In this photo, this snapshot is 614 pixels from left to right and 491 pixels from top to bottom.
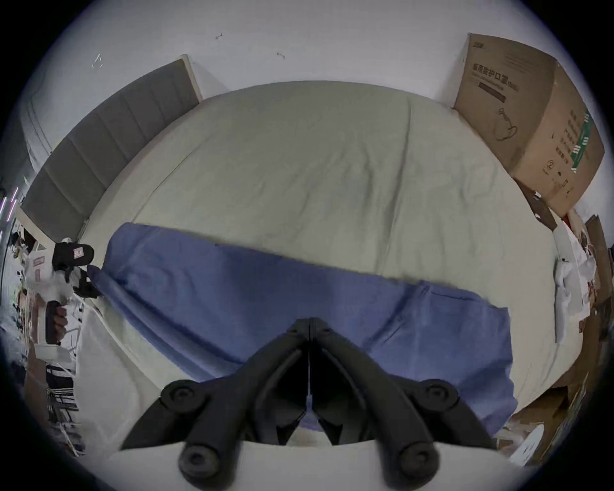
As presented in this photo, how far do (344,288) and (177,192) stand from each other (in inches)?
13.86

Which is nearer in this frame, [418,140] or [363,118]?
[418,140]

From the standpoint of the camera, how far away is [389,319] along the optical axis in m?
0.17

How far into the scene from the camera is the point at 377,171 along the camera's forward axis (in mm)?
270

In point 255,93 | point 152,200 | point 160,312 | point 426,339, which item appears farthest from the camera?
point 255,93

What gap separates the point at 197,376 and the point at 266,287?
0.439 feet

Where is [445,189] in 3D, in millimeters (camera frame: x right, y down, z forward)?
(243, -98, 248)

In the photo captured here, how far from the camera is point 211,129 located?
1.423 feet

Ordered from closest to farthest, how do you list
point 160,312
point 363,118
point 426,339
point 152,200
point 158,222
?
point 426,339 → point 160,312 → point 158,222 → point 152,200 → point 363,118

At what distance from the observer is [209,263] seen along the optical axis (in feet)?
0.69

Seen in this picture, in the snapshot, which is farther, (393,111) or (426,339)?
(393,111)

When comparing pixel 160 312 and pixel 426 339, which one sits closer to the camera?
pixel 426 339

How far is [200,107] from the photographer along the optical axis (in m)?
0.66

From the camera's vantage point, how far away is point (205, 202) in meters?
0.27

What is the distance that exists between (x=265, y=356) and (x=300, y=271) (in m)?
0.14

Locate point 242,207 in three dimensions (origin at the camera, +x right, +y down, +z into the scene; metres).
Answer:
(-0.095, -0.056, 0.253)

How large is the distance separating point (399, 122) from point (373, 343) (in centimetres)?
50.9

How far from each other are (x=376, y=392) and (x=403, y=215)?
0.760ft

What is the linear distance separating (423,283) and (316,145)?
29.9 centimetres

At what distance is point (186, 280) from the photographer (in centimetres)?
20.1

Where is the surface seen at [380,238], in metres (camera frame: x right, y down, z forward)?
(0.091, -0.009, 0.211)

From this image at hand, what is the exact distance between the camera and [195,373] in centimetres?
14.4

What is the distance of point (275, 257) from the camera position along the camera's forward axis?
20.9cm
